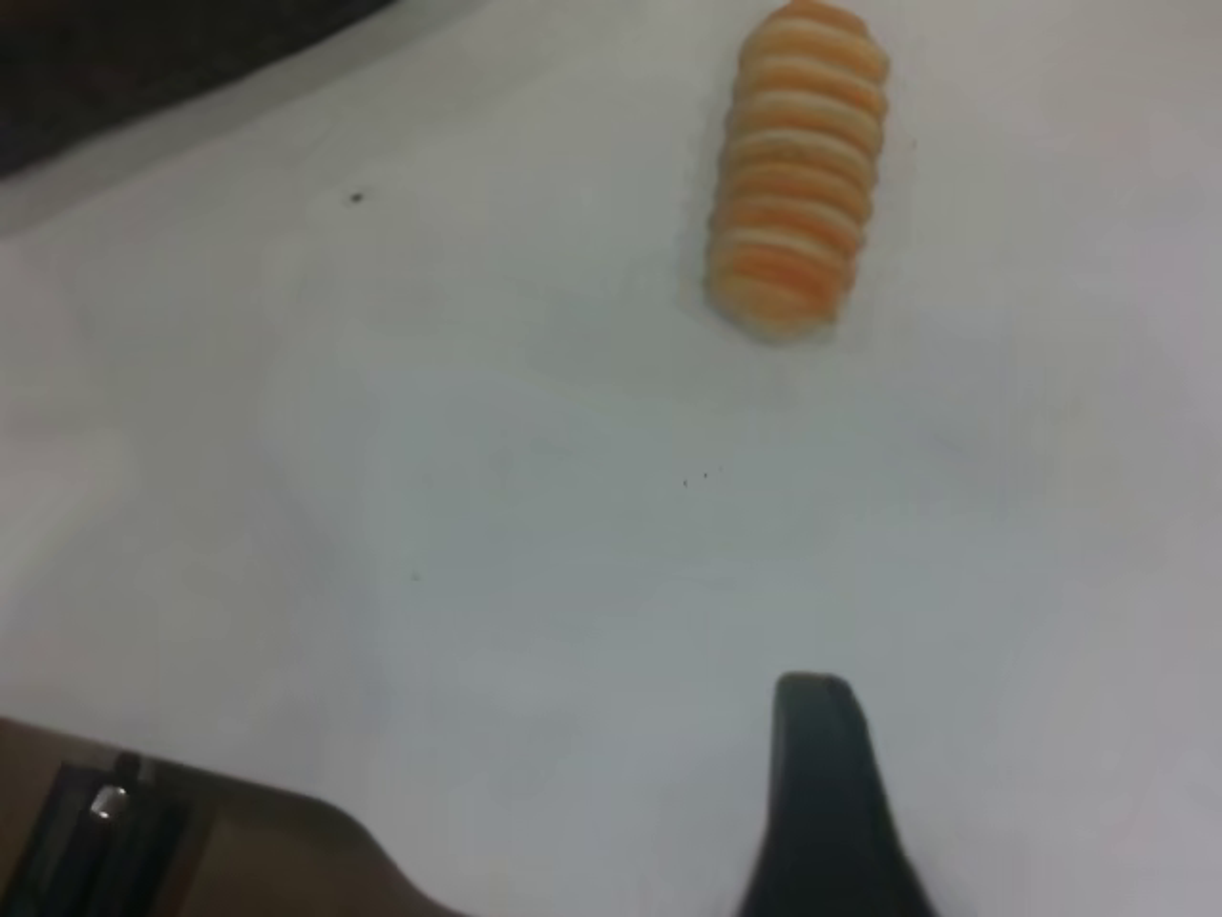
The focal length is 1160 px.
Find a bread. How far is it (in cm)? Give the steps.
Pixel: (797, 169)
Edge pixels: (719, 156), (874, 183)
Apparent size = √((874 - 719)² + (183 - 156)²) = 157 px
Actual size ≈ 6.3 cm
Depth = focal length × actual size / apparent size = 1160 × 6.3 / 157 = 46.5 cm
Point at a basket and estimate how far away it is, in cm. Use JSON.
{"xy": [134, 56], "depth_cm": 47.5}
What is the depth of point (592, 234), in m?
0.50
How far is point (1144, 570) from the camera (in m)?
0.44
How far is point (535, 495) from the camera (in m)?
0.46
